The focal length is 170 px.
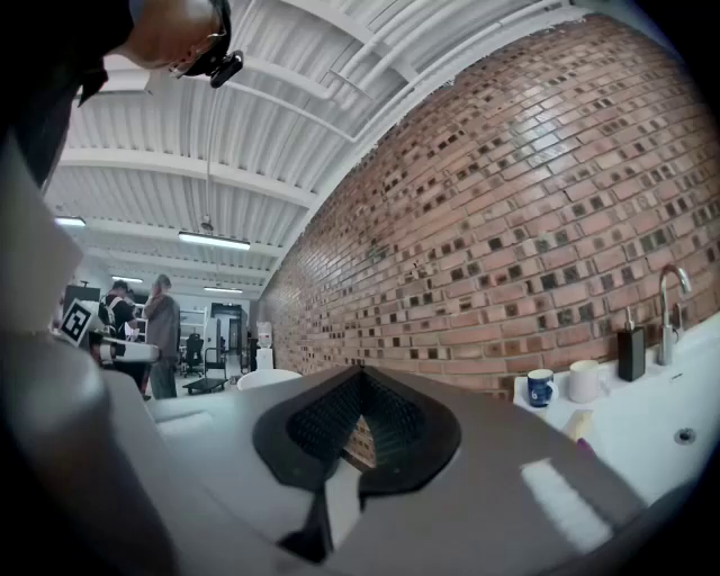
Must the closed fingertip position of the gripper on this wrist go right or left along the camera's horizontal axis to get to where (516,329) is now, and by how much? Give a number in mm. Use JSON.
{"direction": "right", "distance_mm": 510}

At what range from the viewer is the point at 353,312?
1124 millimetres

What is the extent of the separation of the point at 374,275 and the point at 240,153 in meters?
2.021

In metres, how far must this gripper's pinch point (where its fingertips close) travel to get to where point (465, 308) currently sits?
0.622

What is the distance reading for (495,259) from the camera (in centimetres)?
51.5

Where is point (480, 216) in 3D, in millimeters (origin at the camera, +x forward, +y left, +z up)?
(560, -455, 262)

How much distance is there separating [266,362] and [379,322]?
3.010m

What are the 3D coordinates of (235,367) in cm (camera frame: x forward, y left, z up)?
(380.3, 358.5, -234.2)

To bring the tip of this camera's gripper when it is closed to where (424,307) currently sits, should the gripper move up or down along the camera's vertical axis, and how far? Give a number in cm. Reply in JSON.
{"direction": "down", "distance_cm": 5.4}

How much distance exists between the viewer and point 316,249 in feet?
5.681

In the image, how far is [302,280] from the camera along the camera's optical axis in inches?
77.72

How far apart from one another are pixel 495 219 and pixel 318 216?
5.598 ft

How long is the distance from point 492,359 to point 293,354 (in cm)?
220.0

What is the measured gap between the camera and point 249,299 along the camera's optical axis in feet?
15.556

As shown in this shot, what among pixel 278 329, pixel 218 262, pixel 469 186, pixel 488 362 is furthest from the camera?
pixel 218 262

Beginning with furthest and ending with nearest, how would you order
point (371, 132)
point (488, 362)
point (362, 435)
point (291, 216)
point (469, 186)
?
point (291, 216) > point (371, 132) > point (362, 435) > point (469, 186) > point (488, 362)

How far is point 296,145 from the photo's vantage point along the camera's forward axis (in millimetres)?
1427

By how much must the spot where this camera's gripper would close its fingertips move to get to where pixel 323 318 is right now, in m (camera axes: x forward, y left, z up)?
(1.342, 0.348, -0.256)

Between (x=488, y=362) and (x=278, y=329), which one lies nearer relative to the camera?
(x=488, y=362)

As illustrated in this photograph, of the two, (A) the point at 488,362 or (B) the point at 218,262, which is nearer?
(A) the point at 488,362

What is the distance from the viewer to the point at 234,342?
13.421ft

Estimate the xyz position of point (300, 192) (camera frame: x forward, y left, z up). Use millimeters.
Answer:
(1981, 818, 1181)

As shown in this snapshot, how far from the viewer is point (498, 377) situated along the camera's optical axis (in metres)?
0.451

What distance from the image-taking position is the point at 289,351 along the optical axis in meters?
2.176

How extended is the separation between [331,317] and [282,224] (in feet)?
6.950

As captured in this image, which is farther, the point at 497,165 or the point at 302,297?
the point at 302,297

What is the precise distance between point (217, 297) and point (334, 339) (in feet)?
17.334
